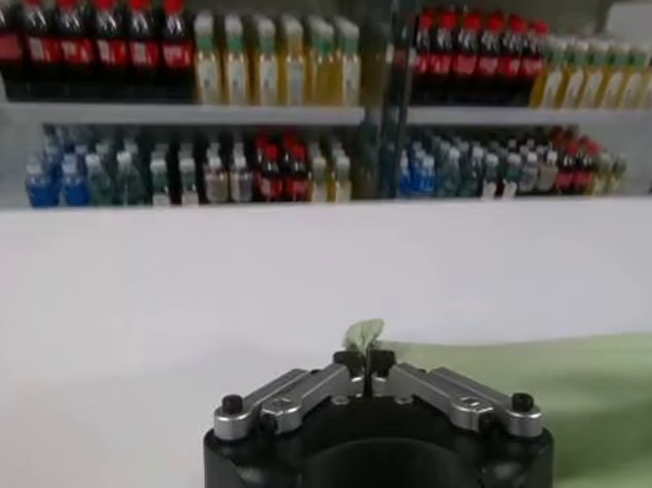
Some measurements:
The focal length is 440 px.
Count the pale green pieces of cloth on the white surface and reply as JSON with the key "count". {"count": 1}
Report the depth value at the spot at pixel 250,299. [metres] 0.363
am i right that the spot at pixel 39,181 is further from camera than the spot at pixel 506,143 no
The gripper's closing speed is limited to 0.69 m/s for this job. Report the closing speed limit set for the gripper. The gripper's closing speed limit is 0.69 m/s.
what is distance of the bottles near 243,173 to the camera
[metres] 1.190
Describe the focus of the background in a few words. Blurry and out of focus.
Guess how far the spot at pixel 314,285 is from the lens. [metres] 0.383
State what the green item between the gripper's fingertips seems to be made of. It seems to be made of thin, soft fabric.
